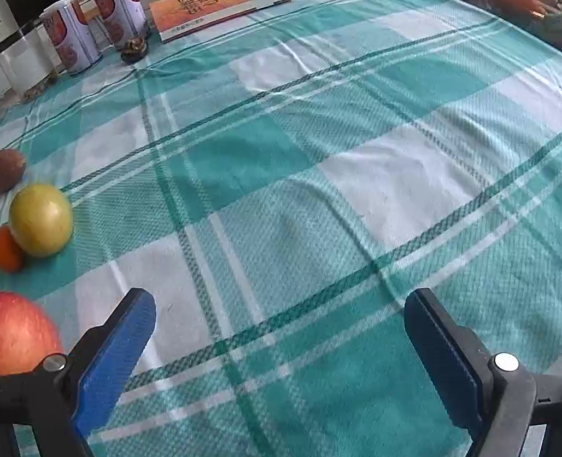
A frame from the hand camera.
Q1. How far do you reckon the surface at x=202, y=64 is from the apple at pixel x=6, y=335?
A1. They're about 31.0 cm apart.

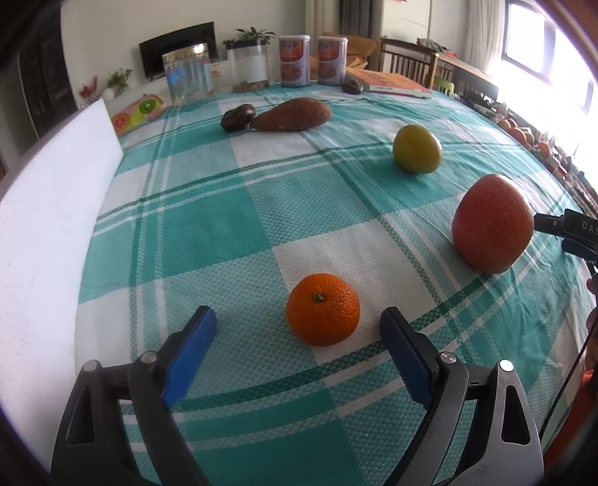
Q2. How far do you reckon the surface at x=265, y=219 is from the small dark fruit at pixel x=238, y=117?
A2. They're about 16.3 cm apart.

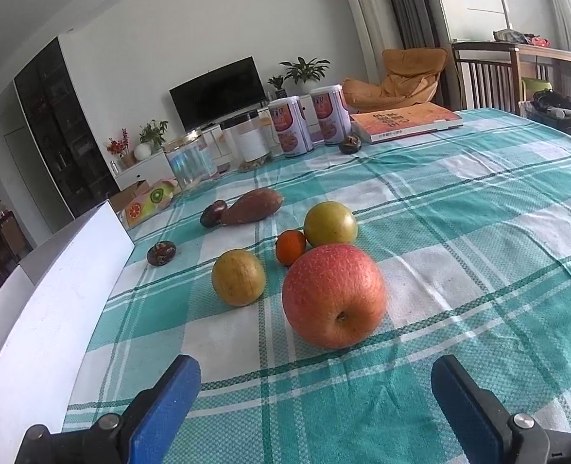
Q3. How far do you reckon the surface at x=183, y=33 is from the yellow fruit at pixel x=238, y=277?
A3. They're about 311.1 cm apart.

